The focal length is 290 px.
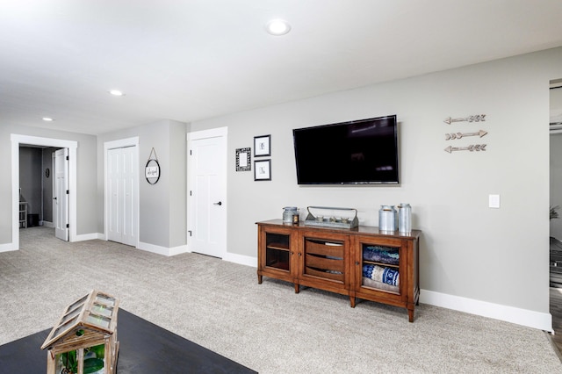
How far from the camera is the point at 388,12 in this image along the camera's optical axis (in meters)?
1.94

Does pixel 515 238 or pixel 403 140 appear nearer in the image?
pixel 515 238

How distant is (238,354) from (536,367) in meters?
2.02

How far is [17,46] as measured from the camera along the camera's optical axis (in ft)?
7.76

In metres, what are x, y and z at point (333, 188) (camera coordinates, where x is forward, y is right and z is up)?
(3.59, 0.64, -0.02)

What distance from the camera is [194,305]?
2.93 meters

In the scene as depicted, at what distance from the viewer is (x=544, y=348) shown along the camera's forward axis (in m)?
2.19

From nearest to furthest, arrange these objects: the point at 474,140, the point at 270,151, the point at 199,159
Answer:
the point at 474,140 → the point at 270,151 → the point at 199,159

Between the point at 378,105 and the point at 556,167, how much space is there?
3934mm

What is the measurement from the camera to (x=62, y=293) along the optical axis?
3.23 meters

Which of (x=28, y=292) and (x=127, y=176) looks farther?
(x=127, y=176)

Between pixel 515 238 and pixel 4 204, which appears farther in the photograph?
pixel 4 204

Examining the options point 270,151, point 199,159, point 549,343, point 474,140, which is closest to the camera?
point 549,343

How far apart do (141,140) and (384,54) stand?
461cm

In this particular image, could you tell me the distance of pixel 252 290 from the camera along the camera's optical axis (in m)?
3.36

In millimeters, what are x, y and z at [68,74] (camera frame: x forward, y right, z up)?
(2961, -2140, 1139)

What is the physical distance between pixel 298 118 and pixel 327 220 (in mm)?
1431

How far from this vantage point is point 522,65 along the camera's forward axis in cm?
257

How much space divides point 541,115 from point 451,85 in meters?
0.76

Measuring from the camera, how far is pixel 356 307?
2.88m

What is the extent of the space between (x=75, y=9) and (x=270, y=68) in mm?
1564

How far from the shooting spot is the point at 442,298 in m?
2.92

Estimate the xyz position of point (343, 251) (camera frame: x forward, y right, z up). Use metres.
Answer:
(2.95, 0.63, -0.65)
